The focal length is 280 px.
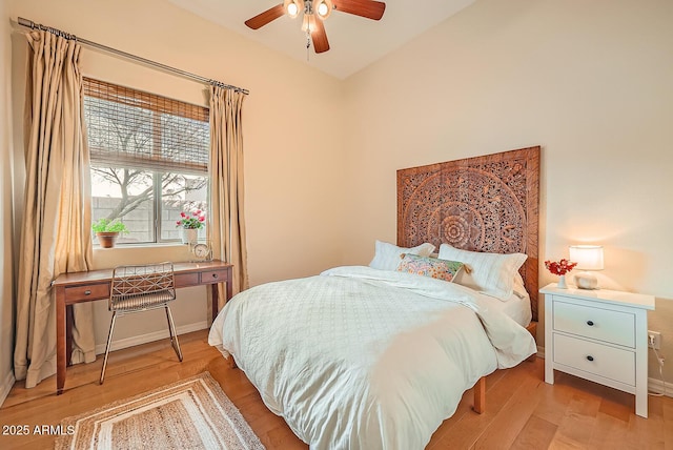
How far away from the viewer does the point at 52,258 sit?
6.44 feet

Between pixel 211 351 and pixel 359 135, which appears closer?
pixel 211 351

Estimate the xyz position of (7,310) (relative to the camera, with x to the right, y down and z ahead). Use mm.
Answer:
(-2198, 573, 1856)

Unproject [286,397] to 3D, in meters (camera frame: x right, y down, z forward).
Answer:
(-0.23, 0.80, 1.28)

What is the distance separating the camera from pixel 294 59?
3.49 m

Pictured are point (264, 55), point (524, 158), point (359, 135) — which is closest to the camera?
point (524, 158)

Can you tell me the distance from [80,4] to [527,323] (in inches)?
172

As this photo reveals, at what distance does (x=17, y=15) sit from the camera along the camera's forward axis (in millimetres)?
1992

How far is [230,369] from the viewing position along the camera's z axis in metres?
2.10

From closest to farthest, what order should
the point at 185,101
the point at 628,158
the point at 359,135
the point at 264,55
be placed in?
the point at 628,158 → the point at 185,101 → the point at 264,55 → the point at 359,135

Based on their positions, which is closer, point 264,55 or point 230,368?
point 230,368

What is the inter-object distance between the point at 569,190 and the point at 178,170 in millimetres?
3421

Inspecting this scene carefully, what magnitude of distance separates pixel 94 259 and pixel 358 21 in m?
3.25

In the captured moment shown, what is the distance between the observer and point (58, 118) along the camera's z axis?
202 cm

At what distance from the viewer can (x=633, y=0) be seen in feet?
6.12

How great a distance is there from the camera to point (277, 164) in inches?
132

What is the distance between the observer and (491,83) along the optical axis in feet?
8.28

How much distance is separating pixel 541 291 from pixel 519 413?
2.64 feet

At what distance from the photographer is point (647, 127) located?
1822 millimetres

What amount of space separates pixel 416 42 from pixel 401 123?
2.82ft

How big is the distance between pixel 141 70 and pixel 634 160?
3913 mm

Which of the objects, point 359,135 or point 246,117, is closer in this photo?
point 246,117

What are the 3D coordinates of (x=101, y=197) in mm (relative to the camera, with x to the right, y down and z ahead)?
(-2053, -243, 2424)
